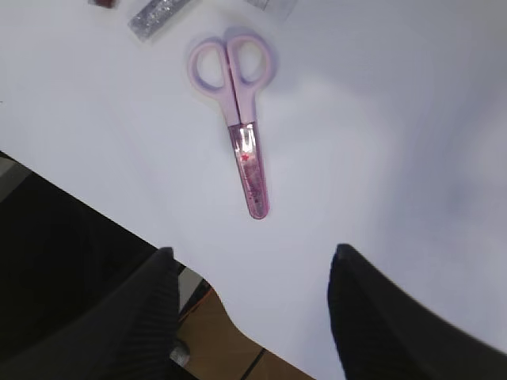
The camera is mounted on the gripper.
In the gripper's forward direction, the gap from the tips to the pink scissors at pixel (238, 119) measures 14.8 cm.
